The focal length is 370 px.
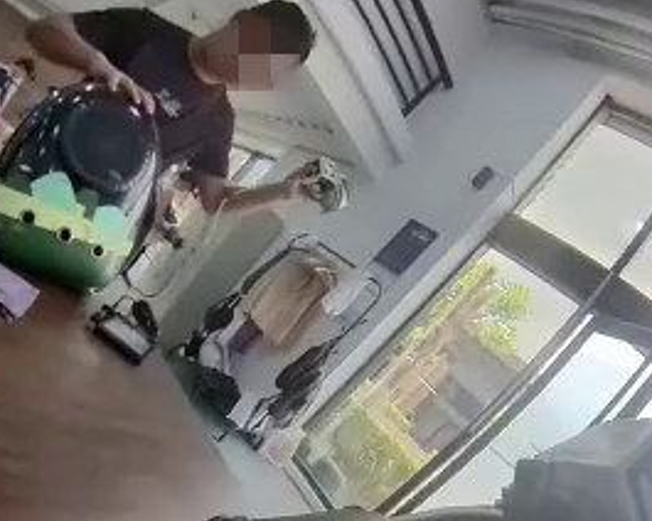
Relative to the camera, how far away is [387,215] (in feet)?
10.954

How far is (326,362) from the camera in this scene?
2.514 meters

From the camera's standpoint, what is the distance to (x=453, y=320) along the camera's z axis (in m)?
2.924

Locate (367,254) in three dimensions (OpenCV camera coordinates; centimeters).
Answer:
(33.8, -5.3, 319.6)

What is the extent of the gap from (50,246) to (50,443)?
415 millimetres

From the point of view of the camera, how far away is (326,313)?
2.847 m

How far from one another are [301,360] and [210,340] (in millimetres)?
862

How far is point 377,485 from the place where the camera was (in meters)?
2.428

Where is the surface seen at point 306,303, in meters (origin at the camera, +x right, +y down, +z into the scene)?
(-0.148, 0.326, 2.940)

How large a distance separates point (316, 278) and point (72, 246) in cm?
235.2

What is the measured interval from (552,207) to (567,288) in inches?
30.67

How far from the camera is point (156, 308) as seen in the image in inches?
128.92

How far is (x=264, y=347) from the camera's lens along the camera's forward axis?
294.4 centimetres

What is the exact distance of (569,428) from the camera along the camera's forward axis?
2.140 metres

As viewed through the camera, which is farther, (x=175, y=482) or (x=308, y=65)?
(x=308, y=65)

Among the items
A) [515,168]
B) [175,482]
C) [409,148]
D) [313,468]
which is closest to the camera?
[175,482]

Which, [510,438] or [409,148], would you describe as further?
[409,148]

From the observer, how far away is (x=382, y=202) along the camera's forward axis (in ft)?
11.287

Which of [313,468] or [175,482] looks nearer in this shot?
[175,482]

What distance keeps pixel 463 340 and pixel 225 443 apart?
193.8cm

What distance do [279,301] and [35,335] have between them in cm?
246.3

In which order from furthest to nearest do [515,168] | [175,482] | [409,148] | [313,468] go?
1. [409,148]
2. [515,168]
3. [313,468]
4. [175,482]

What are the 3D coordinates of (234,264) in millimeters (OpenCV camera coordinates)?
(-828, 12, 3475)
